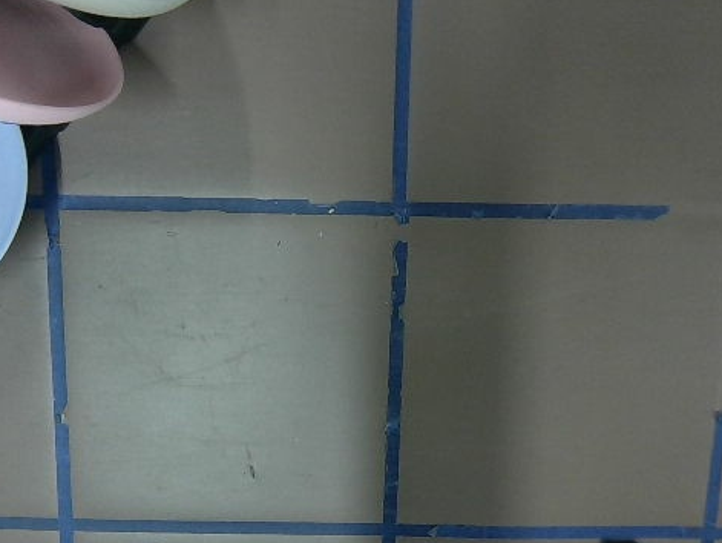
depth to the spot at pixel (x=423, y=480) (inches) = 21
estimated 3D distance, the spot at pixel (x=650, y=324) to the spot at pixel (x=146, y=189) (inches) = 14
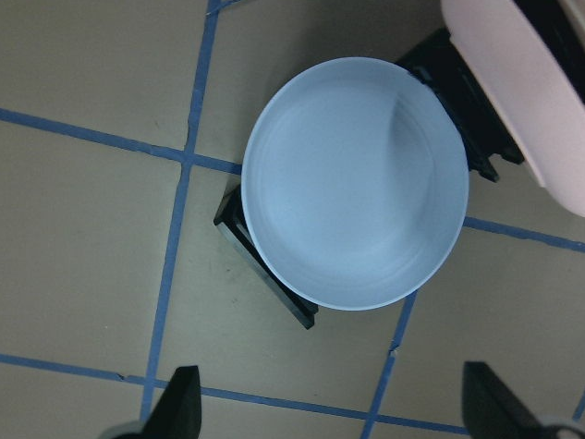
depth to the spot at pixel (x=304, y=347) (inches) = 18
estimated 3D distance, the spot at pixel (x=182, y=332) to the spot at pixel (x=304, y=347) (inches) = 5
